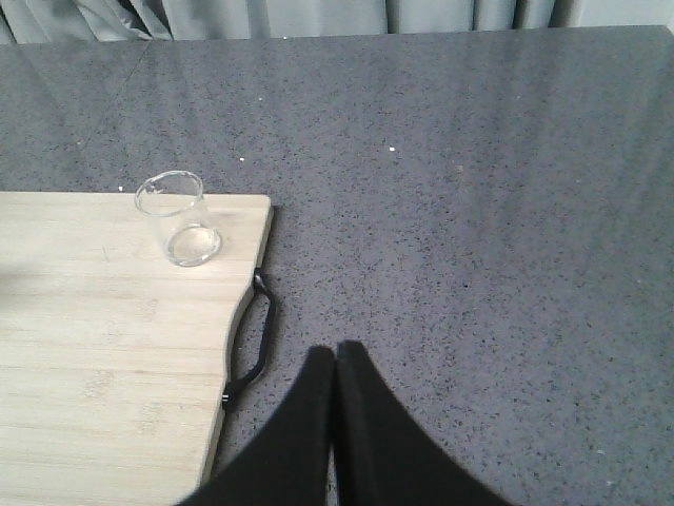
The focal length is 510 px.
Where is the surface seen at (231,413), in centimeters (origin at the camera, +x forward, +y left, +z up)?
(33.9, 7.2, -11.2)

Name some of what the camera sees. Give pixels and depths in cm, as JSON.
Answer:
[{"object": "grey counter", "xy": [473, 189], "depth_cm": 47.3}]

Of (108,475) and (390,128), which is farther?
(390,128)

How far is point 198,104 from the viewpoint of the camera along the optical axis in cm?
59.9

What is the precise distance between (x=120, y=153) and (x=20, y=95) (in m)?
0.204

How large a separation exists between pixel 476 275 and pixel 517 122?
0.214 m

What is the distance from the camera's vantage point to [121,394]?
336 mm

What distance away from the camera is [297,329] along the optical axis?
0.381 metres

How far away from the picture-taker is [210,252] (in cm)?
41.2

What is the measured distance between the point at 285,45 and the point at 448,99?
24.2 cm

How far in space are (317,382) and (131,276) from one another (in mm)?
348

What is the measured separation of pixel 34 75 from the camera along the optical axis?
66.6 cm

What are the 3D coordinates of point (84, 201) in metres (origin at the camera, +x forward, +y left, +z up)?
(0.469, 0.231, 0.036)

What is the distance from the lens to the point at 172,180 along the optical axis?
1.272 ft

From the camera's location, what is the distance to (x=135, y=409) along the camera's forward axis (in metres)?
0.328

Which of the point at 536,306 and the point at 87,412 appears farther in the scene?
the point at 536,306

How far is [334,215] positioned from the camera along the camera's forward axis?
18.17 inches

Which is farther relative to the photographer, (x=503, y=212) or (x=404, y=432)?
(x=503, y=212)
